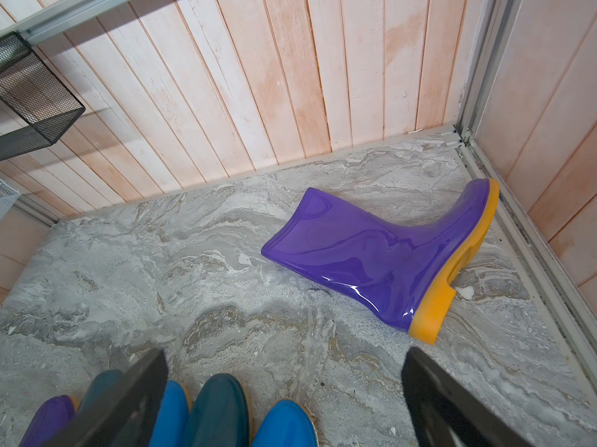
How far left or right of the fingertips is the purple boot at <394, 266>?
The sideways correction needed to align the end effector with the purple boot at <394, 266> is 5.7 in right.
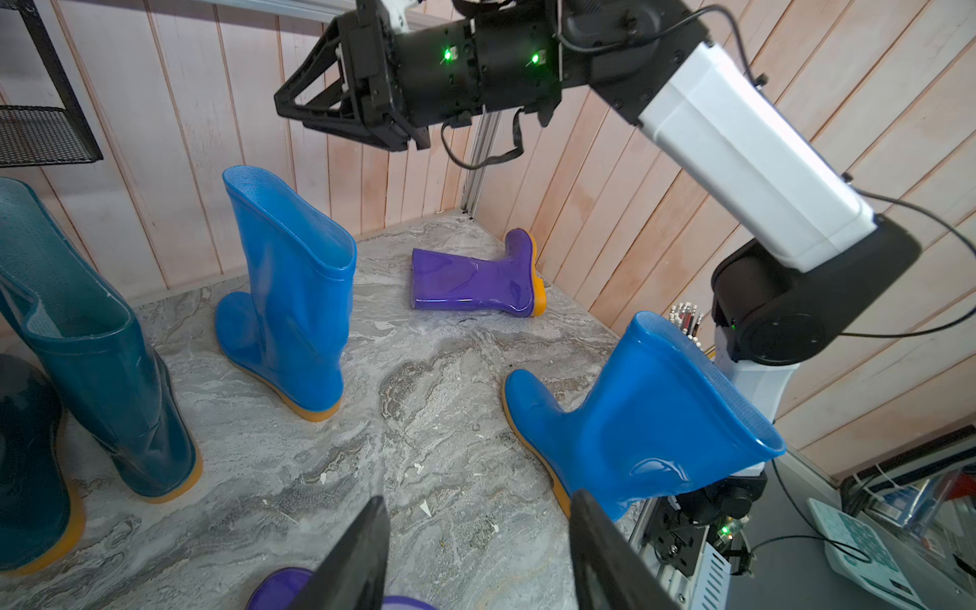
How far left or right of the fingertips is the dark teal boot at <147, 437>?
The sideways correction needed to align the end effector with the dark teal boot at <147, 437> is 10.6 in left.
